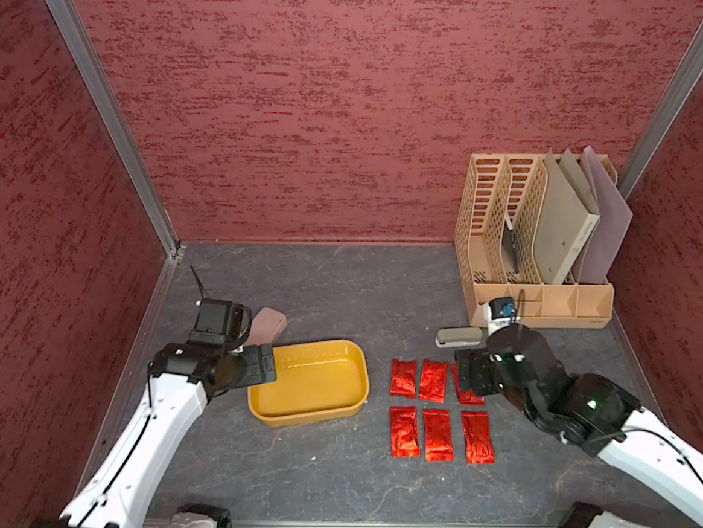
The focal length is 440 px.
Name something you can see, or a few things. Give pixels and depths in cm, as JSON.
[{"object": "lilac file folder", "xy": [600, 259], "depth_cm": 102.8}]
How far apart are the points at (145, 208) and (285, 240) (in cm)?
37.1
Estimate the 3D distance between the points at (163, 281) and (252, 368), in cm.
62.8
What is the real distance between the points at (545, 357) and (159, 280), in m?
1.047
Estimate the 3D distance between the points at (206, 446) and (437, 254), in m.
0.746
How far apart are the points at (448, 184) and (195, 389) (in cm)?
82.8
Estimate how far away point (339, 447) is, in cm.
87.8
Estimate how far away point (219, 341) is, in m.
0.617
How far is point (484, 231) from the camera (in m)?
1.227
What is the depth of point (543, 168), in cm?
102.6
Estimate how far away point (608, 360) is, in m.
1.016
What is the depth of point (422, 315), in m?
1.083
